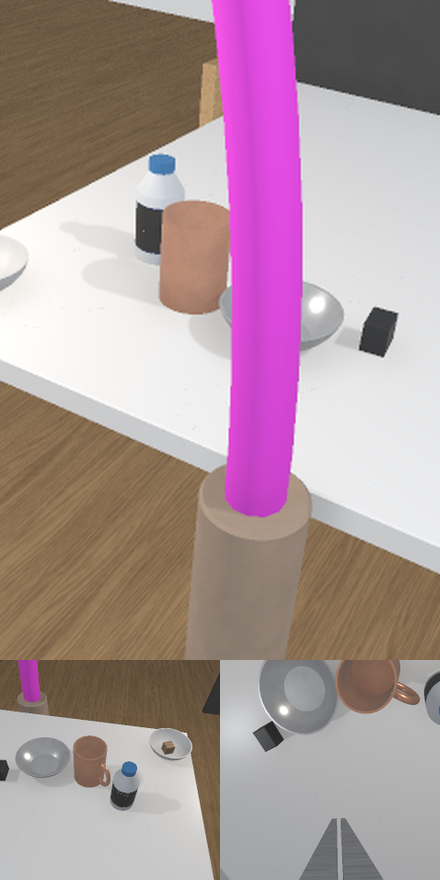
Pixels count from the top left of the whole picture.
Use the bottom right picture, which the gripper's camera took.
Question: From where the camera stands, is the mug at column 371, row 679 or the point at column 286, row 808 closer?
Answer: mug at column 371, row 679

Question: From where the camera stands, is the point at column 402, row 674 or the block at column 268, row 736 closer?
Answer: point at column 402, row 674

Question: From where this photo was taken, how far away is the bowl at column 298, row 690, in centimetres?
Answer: 46.8

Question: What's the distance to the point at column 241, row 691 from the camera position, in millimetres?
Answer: 499

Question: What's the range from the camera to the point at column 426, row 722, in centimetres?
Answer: 44.1

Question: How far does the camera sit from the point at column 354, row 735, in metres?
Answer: 0.481

